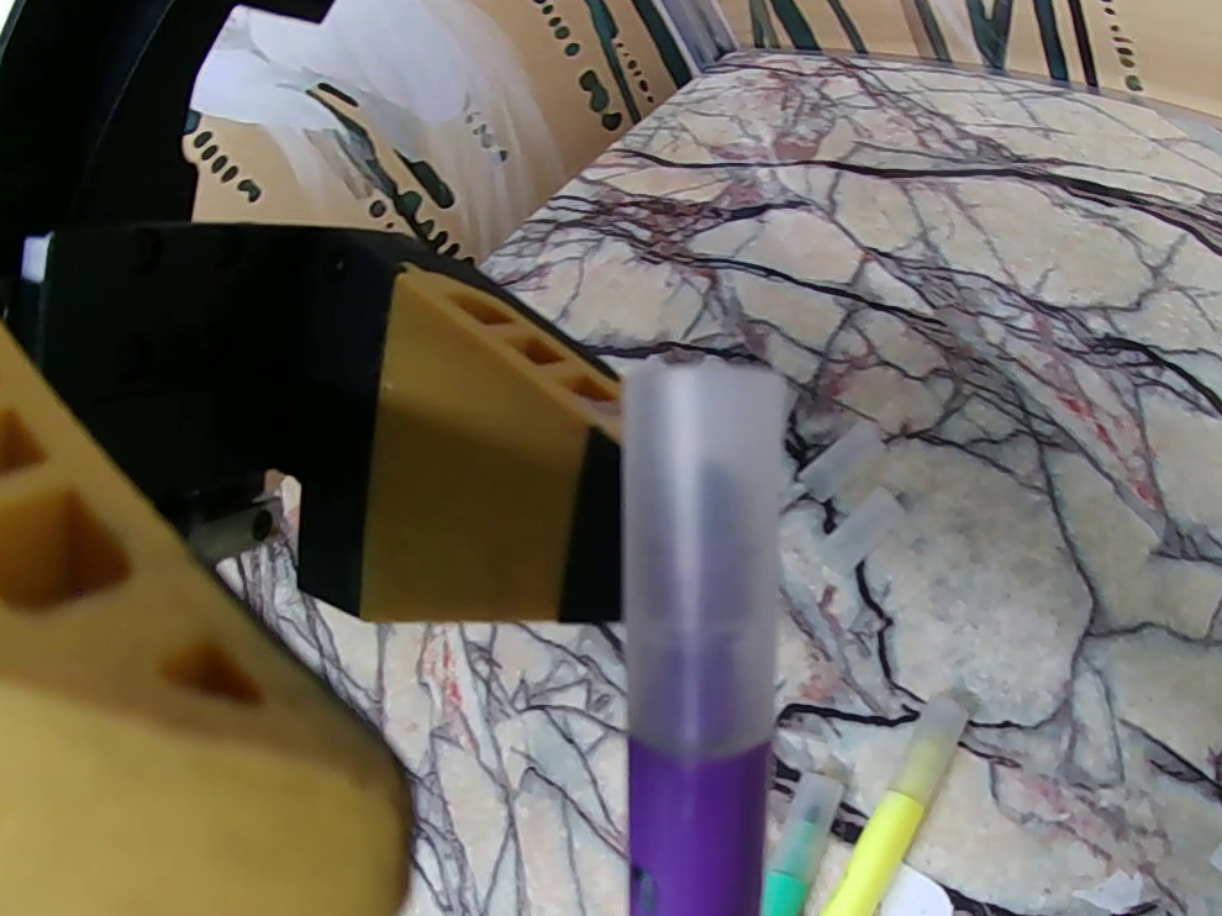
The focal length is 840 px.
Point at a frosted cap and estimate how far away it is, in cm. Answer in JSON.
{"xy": [705, 430], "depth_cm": 7.0}
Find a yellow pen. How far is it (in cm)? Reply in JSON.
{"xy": [886, 837], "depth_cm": 24.7}
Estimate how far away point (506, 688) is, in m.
0.357
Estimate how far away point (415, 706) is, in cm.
37.5
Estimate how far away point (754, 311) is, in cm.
41.4
